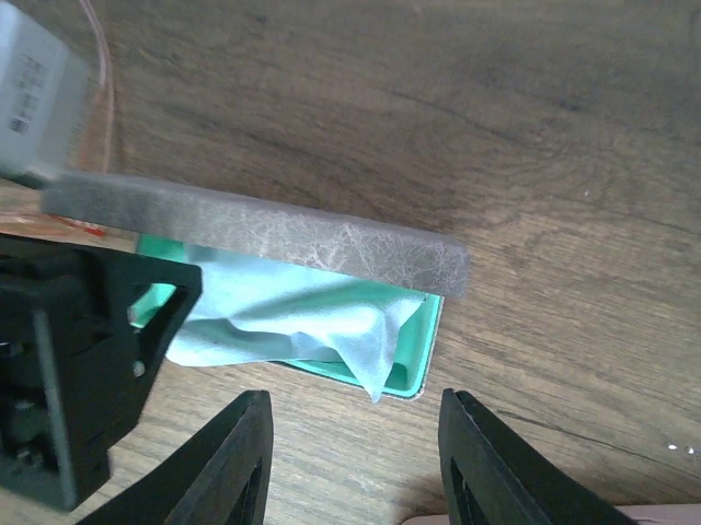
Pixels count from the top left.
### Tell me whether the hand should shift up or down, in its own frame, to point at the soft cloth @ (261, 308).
The gripper should go down.

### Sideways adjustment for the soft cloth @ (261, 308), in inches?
Should be 1.9 in to the left.

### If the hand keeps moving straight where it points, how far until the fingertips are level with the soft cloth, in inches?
Still 4.5 in.

